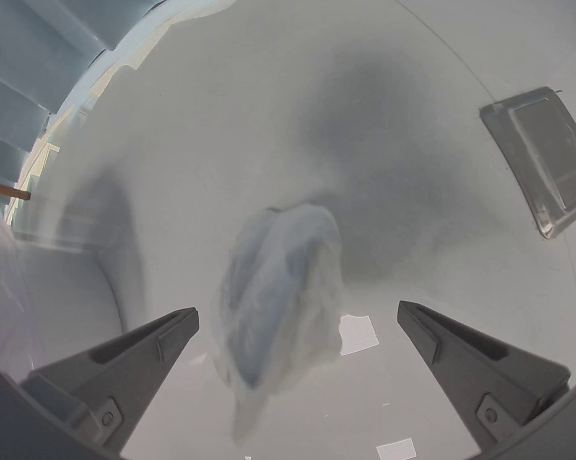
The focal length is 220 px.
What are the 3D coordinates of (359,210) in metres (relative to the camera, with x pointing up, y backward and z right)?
(0.013, -0.148, 0.050)

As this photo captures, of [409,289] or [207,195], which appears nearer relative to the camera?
[409,289]

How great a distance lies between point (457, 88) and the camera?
13.0 cm

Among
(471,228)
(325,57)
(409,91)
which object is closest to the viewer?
(471,228)

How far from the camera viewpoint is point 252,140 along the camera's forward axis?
181 mm

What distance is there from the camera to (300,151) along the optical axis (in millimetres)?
166

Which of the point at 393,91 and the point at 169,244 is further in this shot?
the point at 169,244

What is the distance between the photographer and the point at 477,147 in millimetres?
123

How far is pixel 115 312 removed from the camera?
0.685 ft

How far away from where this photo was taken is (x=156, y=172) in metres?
0.214

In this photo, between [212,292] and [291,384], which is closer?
[291,384]

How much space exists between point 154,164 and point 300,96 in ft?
0.577

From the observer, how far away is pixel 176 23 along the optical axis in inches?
10.72

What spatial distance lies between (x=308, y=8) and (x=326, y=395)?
0.398 meters

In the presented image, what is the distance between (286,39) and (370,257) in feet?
0.789

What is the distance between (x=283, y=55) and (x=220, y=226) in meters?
0.186

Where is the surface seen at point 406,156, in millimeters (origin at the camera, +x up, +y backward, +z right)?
(53, -140, 87)

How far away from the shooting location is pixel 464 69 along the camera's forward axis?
0.417 ft

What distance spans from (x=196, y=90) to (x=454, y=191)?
10.99 inches

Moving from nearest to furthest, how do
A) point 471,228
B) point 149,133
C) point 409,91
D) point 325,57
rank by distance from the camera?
point 471,228 < point 409,91 < point 325,57 < point 149,133

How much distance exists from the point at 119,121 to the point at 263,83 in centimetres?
25.2

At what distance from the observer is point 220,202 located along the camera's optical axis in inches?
7.18

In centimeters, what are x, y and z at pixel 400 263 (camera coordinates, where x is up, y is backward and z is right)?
(-2.4, -13.6, 7.6)
